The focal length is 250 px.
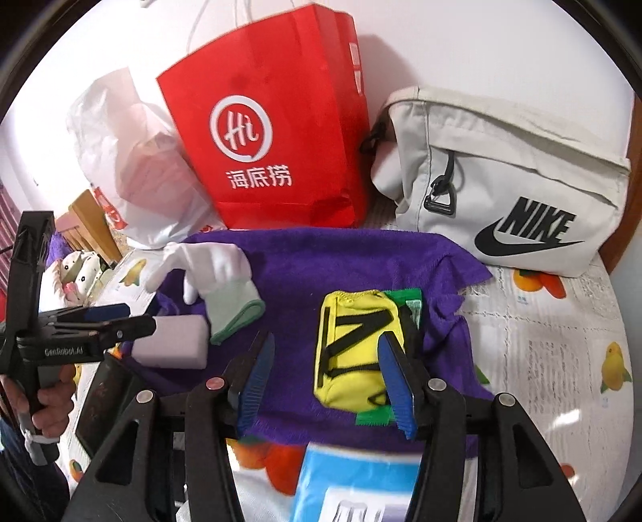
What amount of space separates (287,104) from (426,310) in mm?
233

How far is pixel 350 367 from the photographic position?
178 mm

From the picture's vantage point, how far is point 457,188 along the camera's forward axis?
0.20m

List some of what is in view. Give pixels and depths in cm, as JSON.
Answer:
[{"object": "grey Nike bag", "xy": [510, 177], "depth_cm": 16.9}, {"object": "yellow pouch", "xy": [353, 349], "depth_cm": 19.1}, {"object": "green packet", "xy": [409, 301], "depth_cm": 21.6}, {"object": "blue carton", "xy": [353, 482], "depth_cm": 9.8}, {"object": "red paper bag", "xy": [281, 141], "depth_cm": 23.0}]

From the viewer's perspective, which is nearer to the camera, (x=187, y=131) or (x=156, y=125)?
(x=187, y=131)

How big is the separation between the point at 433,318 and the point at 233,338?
192mm

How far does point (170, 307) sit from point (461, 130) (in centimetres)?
36.7

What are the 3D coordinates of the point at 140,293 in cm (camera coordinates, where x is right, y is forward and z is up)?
(-30.3, 31.9, -3.3)

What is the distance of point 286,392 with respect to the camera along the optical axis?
0.641 feet

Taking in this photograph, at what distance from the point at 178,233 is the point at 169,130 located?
0.22m

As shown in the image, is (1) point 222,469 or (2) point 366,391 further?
(2) point 366,391

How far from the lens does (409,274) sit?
0.794 feet

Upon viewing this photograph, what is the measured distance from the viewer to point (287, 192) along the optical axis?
0.28 m

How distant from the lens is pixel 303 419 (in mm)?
176

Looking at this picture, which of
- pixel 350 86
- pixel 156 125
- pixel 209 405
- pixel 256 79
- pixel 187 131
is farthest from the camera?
pixel 156 125

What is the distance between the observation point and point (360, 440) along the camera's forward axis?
0.14m

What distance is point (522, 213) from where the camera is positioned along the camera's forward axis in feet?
0.58

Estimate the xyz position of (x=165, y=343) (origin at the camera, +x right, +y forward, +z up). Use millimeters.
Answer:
(-160, 200, -69)
